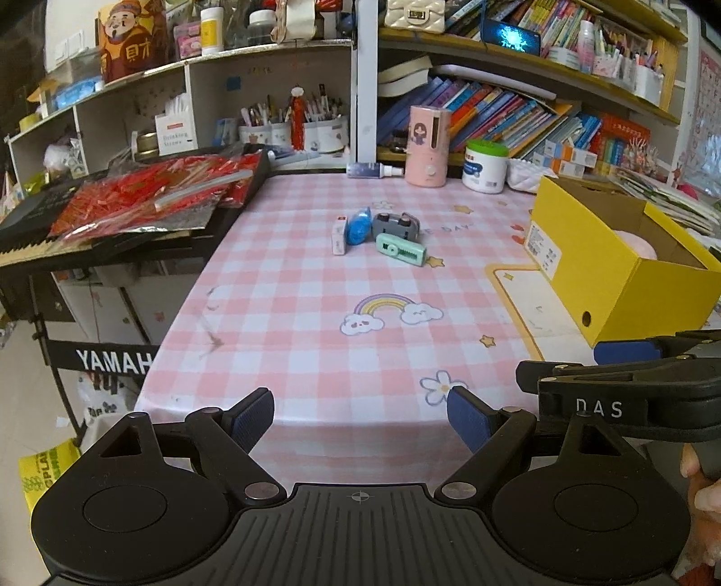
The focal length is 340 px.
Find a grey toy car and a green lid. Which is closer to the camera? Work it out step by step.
Grey toy car: pixel (397, 225), depth ≈ 43.4 cm
Green lid: pixel (486, 147), depth ≈ 59.8 cm
Comparison: 43.4 < 59.8
Closer: grey toy car
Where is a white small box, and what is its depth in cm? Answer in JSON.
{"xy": [338, 237], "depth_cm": 42.3}
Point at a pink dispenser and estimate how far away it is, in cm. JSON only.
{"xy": [427, 147], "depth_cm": 60.0}
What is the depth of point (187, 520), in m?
0.047
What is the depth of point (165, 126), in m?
0.691
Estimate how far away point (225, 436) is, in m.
0.080
